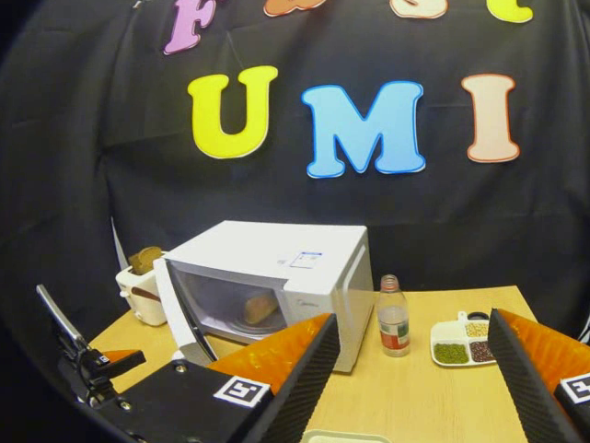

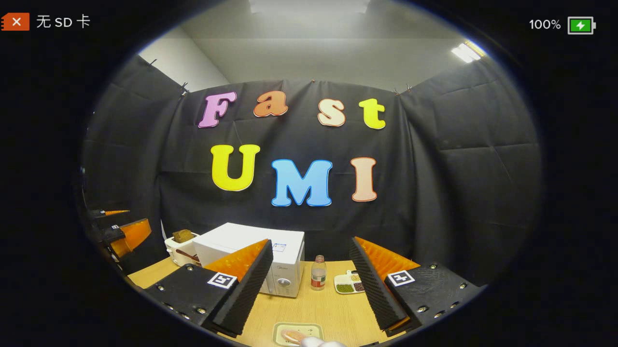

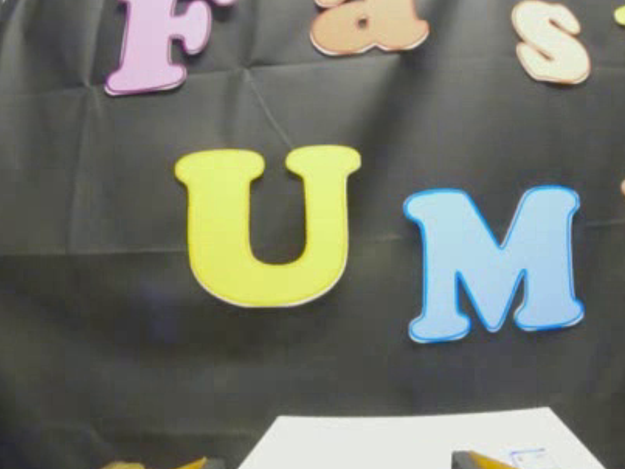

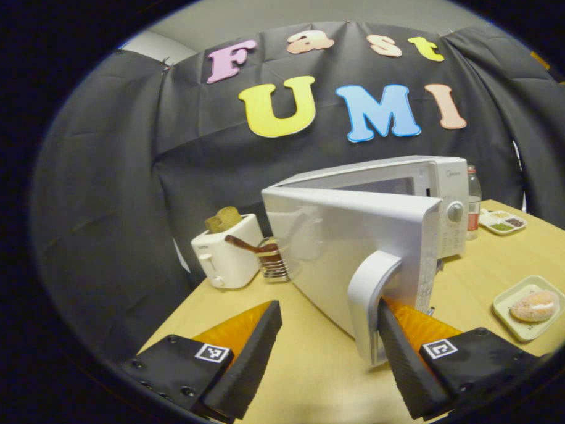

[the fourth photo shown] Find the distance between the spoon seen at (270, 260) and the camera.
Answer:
~51.1 cm.
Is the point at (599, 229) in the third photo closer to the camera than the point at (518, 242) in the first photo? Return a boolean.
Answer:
False
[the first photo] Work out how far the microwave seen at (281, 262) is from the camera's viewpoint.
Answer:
~55.1 cm.
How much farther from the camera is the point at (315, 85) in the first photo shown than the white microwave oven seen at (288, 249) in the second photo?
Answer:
29.8 cm.
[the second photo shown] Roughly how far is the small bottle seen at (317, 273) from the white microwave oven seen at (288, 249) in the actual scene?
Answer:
~15.3 cm.
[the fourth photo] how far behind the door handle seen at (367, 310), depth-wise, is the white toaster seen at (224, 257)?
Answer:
~39.0 cm.
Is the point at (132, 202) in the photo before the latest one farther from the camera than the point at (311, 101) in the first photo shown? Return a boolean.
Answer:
True
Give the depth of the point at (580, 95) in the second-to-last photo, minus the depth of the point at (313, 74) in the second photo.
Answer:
-83.8 cm.
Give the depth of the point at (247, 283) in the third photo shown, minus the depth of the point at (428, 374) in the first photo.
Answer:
47.7 cm.
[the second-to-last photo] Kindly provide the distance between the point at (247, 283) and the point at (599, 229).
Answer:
~75.7 cm.
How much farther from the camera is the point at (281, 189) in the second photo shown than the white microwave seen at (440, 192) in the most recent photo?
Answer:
56.5 cm.
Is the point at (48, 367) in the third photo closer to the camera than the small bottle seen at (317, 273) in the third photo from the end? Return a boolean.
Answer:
False
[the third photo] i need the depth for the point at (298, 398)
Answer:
~91.0 cm.
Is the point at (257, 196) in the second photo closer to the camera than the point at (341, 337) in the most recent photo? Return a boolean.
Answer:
False
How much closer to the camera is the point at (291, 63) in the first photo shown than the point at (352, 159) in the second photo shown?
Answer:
12.4 cm.
